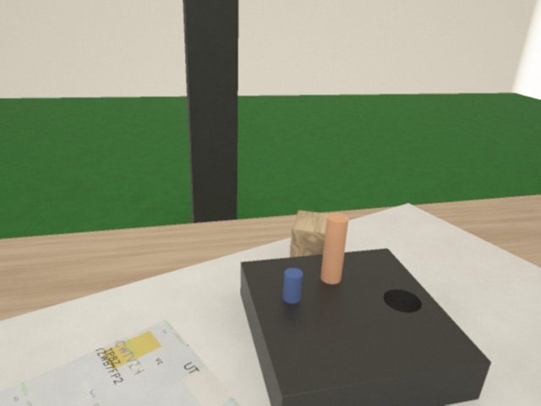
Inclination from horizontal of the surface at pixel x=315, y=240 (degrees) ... 90
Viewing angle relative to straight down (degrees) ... 65
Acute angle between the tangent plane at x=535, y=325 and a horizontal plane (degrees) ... 0
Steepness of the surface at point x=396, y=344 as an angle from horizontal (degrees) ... 0
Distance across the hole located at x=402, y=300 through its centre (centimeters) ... 3.1
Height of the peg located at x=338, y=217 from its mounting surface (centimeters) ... 6.0
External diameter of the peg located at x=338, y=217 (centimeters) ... 1.8
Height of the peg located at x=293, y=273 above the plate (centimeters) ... 2.4
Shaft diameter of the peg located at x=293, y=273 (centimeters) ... 1.4
